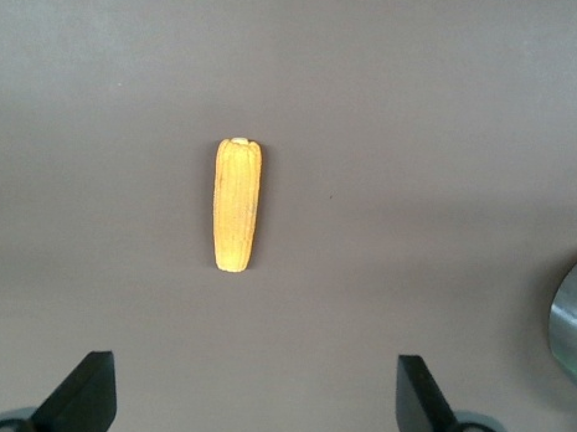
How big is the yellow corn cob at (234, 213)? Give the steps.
Actual span ≈ 15.4 cm
Edges: (231, 271), (240, 138)
Span in the image = √((240 - 231)² + (271 - 138)²) = 133 px
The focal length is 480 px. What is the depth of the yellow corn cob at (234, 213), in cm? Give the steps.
Distance from the camera = focal length · actual span / span in the image = 480 · 15.4 / 133 = 55.6 cm
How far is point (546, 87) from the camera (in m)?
0.56
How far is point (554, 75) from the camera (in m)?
0.56
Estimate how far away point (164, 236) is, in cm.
58.8
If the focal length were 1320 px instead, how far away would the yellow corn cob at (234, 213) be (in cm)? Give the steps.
Distance from the camera = focal length · actual span / span in the image = 1320 · 15.4 / 133 = 152.8 cm
